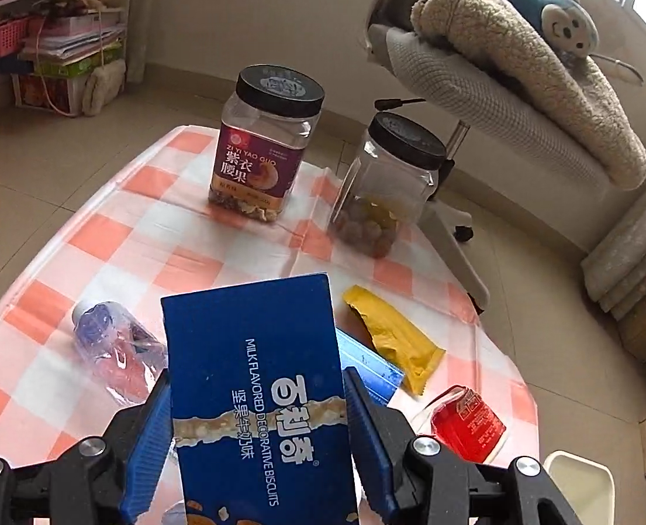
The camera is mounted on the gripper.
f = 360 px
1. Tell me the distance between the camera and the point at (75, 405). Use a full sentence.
The distance between the camera and the point at (75, 405) comes out to 22.0 cm.
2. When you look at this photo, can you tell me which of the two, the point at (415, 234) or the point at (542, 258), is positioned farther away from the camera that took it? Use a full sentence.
Of the point at (415, 234) and the point at (542, 258), the one farther from the camera is the point at (542, 258).
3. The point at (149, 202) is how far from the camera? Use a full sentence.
Seen from the camera, the point at (149, 202) lies at a depth of 39.5 cm.
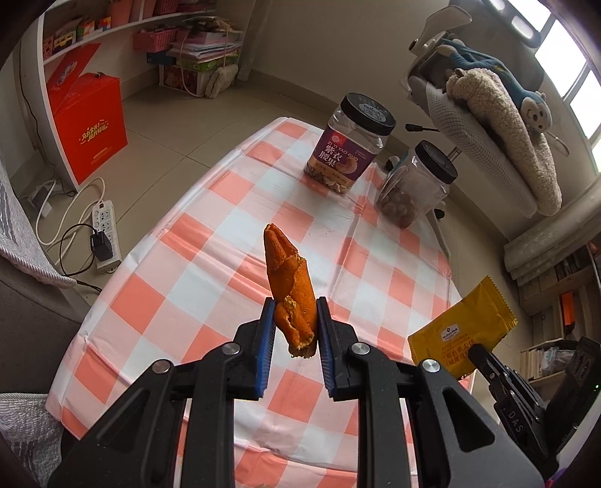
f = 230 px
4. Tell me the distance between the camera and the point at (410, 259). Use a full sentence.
The distance between the camera and the point at (410, 259) comes out to 40.3 cm.
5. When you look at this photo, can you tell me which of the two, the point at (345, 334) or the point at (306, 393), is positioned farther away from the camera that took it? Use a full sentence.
Of the point at (345, 334) and the point at (306, 393), the one farther from the camera is the point at (306, 393).
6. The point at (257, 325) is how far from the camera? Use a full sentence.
Seen from the camera, the point at (257, 325) lies at a depth of 9.3 cm.
